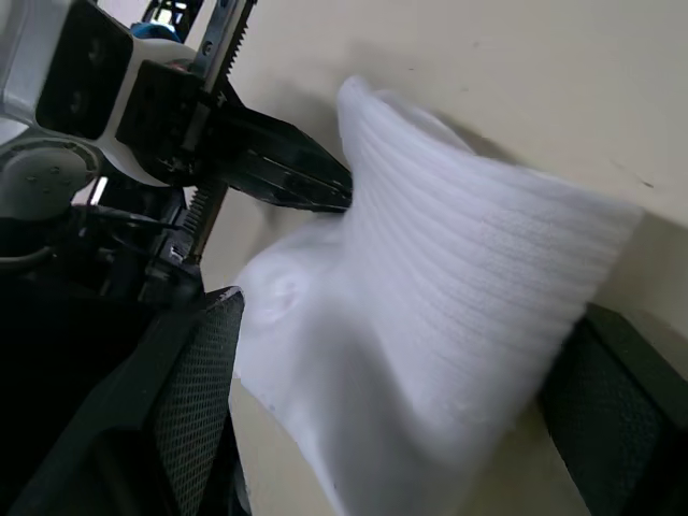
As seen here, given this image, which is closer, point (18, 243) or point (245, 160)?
point (245, 160)

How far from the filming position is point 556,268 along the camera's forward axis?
6.8 centimetres

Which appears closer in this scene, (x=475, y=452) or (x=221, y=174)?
(x=475, y=452)

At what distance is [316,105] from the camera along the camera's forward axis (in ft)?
0.714

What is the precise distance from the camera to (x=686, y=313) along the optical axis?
73 mm

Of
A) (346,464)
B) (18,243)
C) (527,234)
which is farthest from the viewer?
(18,243)

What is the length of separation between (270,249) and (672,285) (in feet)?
0.415

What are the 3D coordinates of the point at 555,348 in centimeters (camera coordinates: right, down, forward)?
(3.7, 1.6, 7.3)

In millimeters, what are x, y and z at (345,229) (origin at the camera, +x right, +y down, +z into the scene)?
(1, -10, 146)

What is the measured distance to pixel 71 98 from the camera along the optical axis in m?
0.133

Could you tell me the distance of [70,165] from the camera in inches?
10.57

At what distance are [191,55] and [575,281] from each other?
18.0 centimetres

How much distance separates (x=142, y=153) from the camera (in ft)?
0.549

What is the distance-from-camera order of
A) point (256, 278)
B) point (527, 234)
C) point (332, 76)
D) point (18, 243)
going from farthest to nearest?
point (18, 243)
point (332, 76)
point (256, 278)
point (527, 234)

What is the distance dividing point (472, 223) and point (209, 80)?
5.38 inches

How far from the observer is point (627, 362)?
0.065 metres

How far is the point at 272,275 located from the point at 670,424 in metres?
0.121

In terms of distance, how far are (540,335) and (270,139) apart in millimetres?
124

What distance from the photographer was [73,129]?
0.459 feet

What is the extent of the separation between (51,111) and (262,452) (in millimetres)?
142

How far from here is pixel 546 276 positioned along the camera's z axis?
0.224 feet

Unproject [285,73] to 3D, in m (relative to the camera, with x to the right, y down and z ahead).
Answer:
(-0.036, -0.114, 0.260)

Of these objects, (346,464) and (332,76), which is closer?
(346,464)
